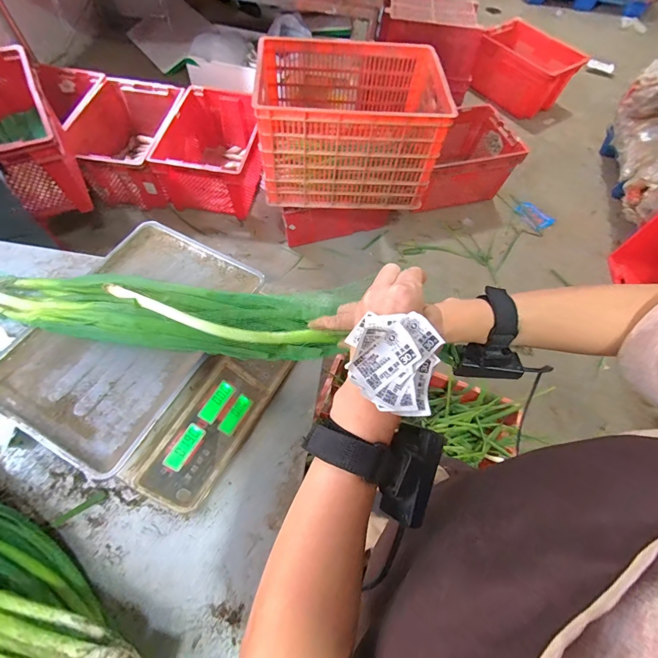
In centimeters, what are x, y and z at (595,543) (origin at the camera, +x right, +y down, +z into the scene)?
(14.2, 11.4, 18.4)

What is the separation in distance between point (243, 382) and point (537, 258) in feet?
6.384

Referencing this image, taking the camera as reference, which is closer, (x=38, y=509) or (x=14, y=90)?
(x=38, y=509)

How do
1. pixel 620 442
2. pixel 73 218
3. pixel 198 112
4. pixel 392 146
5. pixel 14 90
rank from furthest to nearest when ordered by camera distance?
pixel 198 112
pixel 73 218
pixel 14 90
pixel 392 146
pixel 620 442

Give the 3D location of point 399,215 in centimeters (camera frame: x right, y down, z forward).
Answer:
(38.5, -62.3, 189.7)

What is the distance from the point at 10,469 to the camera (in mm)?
503

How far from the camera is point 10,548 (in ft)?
1.356

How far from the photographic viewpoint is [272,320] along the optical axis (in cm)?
43.3

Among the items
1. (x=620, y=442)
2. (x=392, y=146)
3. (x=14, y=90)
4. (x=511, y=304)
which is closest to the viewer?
(x=620, y=442)

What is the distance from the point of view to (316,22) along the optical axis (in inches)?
77.26

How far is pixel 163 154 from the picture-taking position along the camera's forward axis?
191.0 cm

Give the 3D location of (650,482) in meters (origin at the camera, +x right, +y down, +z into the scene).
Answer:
(0.190, 0.090, 0.204)

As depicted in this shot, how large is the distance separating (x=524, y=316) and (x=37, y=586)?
2.041 feet

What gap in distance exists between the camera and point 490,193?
6.694ft

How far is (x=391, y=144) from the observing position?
1.264 metres

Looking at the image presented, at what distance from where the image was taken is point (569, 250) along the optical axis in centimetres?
194.1

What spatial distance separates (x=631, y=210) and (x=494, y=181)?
711 millimetres

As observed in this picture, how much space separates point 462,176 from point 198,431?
6.063 feet

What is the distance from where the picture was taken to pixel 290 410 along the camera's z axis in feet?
1.954

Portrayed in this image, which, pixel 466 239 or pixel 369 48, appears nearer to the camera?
pixel 369 48

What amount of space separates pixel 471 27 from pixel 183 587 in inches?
113.72

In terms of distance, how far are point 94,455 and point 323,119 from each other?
1143 mm
